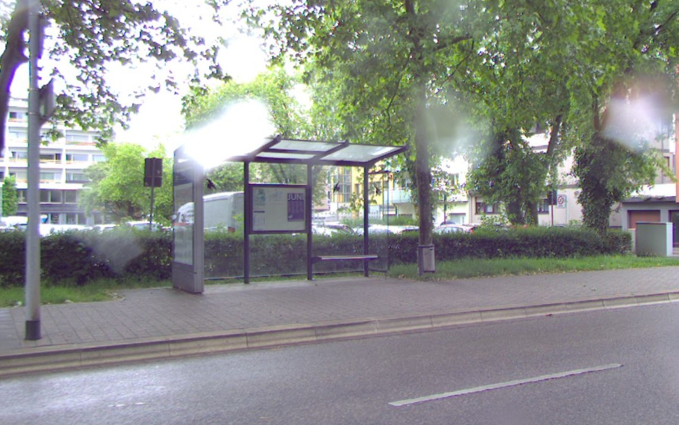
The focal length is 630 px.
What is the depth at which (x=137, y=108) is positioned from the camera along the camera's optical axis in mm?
16559

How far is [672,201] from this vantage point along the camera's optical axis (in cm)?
3674

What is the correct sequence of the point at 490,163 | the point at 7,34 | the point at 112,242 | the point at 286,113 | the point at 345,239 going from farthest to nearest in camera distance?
the point at 286,113 → the point at 490,163 → the point at 345,239 → the point at 112,242 → the point at 7,34

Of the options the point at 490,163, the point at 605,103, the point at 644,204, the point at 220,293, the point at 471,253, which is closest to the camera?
the point at 220,293

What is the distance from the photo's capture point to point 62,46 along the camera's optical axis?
1532 cm

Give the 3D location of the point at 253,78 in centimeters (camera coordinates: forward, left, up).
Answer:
(4014, 552, 824)

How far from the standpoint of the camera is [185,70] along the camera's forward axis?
14.2 m

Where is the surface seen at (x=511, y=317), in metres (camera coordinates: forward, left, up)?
(10.11, -2.77, -1.62)

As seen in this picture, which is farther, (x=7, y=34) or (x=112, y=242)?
(x=112, y=242)

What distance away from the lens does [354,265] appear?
55.4 feet

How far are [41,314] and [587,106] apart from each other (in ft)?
59.1

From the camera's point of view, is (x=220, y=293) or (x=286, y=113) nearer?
(x=220, y=293)

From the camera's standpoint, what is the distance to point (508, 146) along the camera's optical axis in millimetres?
25947

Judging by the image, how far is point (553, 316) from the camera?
9843 millimetres

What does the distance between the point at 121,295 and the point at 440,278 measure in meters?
6.33

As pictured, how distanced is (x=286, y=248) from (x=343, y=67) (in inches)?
240

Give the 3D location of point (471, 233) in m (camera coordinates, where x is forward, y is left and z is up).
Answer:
(18.99, -4.02, -0.60)

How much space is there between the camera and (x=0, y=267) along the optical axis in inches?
490

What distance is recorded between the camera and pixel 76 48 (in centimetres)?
1547

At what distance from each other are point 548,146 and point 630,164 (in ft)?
27.6

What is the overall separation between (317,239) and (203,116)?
30.5 metres

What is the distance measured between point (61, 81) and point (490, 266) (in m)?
11.4

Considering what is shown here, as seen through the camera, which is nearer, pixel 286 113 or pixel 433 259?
pixel 433 259
